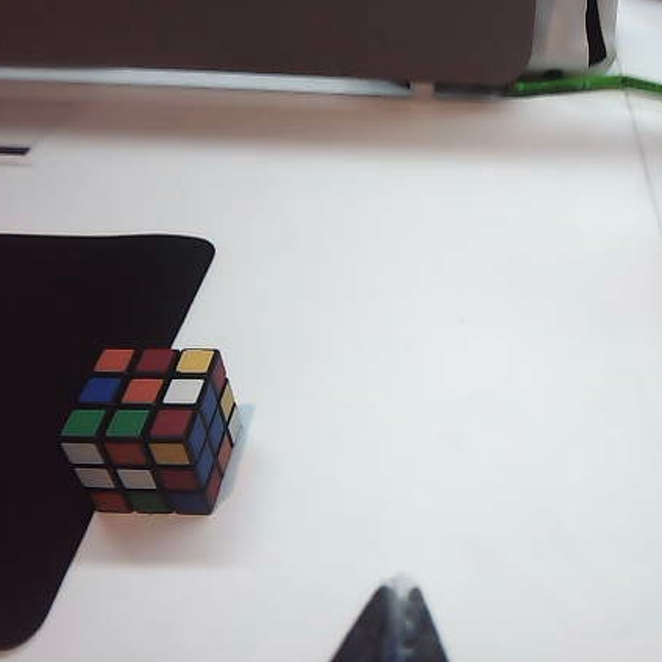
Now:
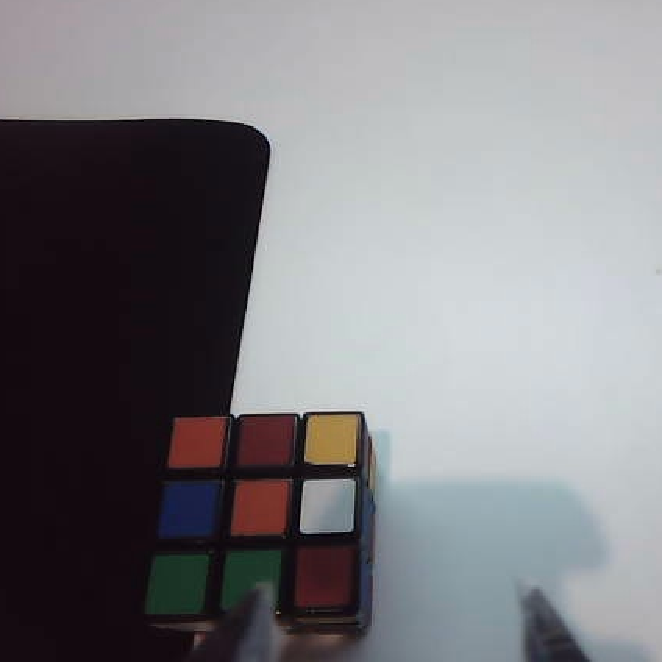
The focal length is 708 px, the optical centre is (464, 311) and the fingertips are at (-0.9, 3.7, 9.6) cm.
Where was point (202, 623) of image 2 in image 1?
[93, 444]
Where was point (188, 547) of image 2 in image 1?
[94, 407]
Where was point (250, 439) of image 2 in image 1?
[146, 359]
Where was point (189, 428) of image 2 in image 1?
[111, 353]
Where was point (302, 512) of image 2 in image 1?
[166, 393]
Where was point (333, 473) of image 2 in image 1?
[191, 376]
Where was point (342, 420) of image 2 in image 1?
[203, 352]
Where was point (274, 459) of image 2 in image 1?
[157, 368]
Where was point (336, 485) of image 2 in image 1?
[192, 381]
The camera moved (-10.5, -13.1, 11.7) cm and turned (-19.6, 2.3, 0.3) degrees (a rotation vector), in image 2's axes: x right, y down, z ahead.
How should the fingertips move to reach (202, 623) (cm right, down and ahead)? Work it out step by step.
In image 1: (93, 444)
Lens distortion: small
Without the rotation = (93, 444) rotated by (19.6, -2.3, -0.3) degrees = (58, 202)
Shift in y = 202 - 623 = -421 px
Pixels from centre = 202 - 311 = -109 px
Depth = (focal length × move down - pixels from centre × move ahead) / shift = (708 × (-13.1) - (-109) × 11.7) / (-421) = (-9274.8 - (-1275.3)) / (-421) = -7999.5 / (-421) = 19.0 cm
Right of the camera = (x - centre x) × depth / focal length = (202 - 464) × 19.0 / 708 = -7.0 cm
Down from the camera = (y - centre y) × depth / focal length = (623 - 311) × 19.0 / 708 = 8.4 cm
Offset = (right, down, depth) - fingertips = (-7.0, 8.4, 19.0) - (-0.9, 3.7, 9.6) = (-6.1, 4.7, 9.4) cm
Between the fingers? no
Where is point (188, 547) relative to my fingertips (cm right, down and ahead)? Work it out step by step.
In image 1: (94, 407)
Lens distortion: small
Without the rotation = (94, 407) rotated by (19.6, -2.3, -0.3) degrees = (52, 164)
Shift in y = 164 - 547 = -383 px
Pixels from centre = 164 - 311 = -147 px
Depth = (focal length × move down - pixels from centre × move ahead) / shift = (708 × (-13.1) - (-147) × 11.7) / (-383) = (-9274.8 - (-1719.9)) / (-383) = -7554.9 / (-383) = 19.7 cm
Right of the camera = (x - centre x) × depth / focal length = (188 - 464) × 19.7 / 708 = -7.7 cm
Down from the camera = (y - centre y) × depth / focal length = (547 - 311) × 19.7 / 708 = 6.6 cm
Offset = (right, down, depth) - fingertips = (-7.7, 6.6, 19.7) - (-0.9, 3.7, 9.6) = (-6.8, 2.9, 10.1) cm
Between the fingers? no
